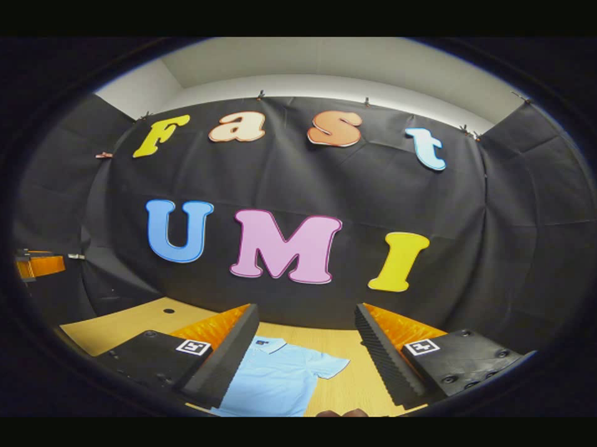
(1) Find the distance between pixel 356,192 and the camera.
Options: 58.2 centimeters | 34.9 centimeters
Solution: 58.2 centimeters
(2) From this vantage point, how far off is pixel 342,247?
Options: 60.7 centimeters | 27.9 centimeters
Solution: 60.7 centimeters
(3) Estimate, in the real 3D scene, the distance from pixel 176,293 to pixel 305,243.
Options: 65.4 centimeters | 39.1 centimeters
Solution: 65.4 centimeters
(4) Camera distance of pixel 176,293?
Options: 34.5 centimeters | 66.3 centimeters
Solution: 66.3 centimeters
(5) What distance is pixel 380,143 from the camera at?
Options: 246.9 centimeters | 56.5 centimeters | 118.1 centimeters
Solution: 56.5 centimeters
